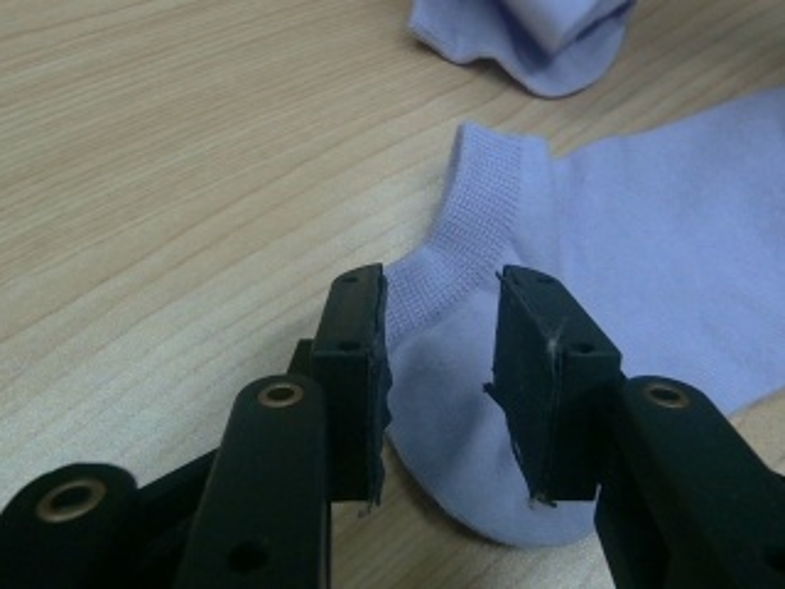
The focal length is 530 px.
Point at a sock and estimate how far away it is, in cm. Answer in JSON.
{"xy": [553, 40], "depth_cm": 16.0}
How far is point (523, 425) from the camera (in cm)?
8.6
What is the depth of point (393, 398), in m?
0.10
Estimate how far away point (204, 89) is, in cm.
16.2
